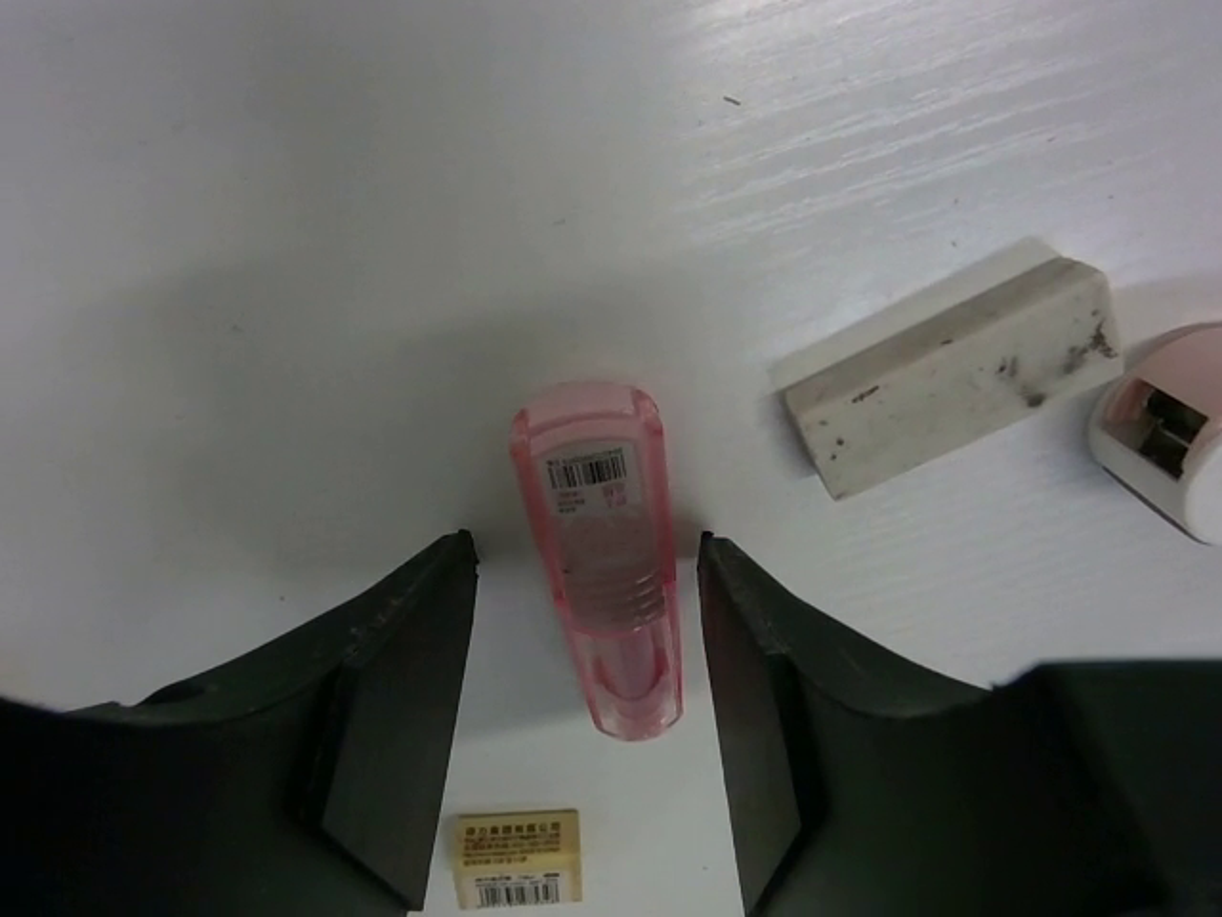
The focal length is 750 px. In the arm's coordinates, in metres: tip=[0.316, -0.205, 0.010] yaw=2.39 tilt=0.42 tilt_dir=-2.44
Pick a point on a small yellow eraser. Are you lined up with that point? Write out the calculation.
Small yellow eraser: pixel (516, 860)
Where the gripper would land: (584, 552)
Offset right in the picture: about -0.020 m
Offset up in the picture: about -0.091 m
Picture right, in the arm's axes = (cos(yaw), sin(yaw)) = (cos(2.39), sin(2.39)) = (-0.731, 0.683)
Picture up, in the arm's axes = (-sin(yaw), cos(yaw)) = (-0.683, -0.731)
Move = offset right * picture right + offset up * picture up = -0.020 * (-0.731, 0.683) + (-0.091) * (-0.683, -0.731) = (0.077, 0.053) m
New position = tip + move = (0.316, -0.205) + (0.077, 0.053) = (0.393, -0.152) m
Distance to move = sqrt(0.077^2 + 0.053^2) = 0.093 m
Lined up (within 0.02 m)? 0.093 >= 0.02, so no
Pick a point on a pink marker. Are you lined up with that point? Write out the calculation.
Pink marker: pixel (587, 453)
Where the gripper would land: (584, 552)
Offset right in the picture: about 0.001 m
Offset up in the picture: about 0.027 m
Picture right, in the arm's axes = (cos(yaw), sin(yaw)) = (cos(2.39), sin(2.39)) = (-0.731, 0.683)
Picture up, in the arm's axes = (-sin(yaw), cos(yaw)) = (-0.683, -0.731)
Move = offset right * picture right + offset up * picture up = 0.001 * (-0.731, 0.683) + 0.027 * (-0.683, -0.731) = (-0.019, -0.019) m
New position = tip + move = (0.316, -0.205) + (-0.019, -0.019) = (0.297, -0.224) m
Distance to move = sqrt((-0.019)^2 + (-0.019)^2) = 0.027 m
Lined up (within 0.02 m)? 0.027 >= 0.02, so no
